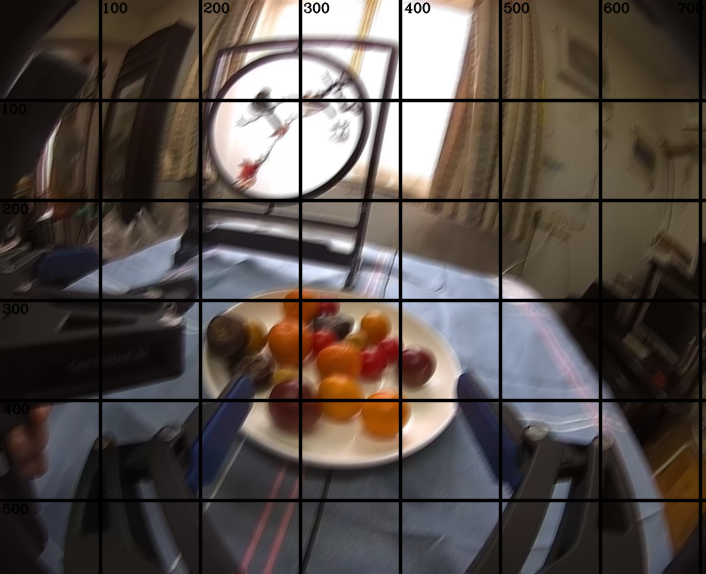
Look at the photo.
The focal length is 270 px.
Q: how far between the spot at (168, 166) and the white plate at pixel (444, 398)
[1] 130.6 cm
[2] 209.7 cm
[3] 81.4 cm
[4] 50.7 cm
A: 1
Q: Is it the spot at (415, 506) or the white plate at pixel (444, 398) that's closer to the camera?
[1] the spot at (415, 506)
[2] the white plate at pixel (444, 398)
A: 1
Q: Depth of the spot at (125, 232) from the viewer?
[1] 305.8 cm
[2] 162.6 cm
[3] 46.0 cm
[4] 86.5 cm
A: 4
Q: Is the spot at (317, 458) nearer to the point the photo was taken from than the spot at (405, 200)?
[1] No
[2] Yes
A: 2
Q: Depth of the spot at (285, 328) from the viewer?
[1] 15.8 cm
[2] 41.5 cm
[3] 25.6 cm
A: 3
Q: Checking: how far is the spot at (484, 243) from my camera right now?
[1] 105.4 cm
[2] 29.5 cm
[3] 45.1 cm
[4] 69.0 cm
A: 1
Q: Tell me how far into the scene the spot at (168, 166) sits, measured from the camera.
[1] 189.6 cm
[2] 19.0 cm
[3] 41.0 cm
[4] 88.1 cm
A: 4
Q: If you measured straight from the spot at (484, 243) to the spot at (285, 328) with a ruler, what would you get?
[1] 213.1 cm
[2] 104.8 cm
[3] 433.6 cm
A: 2
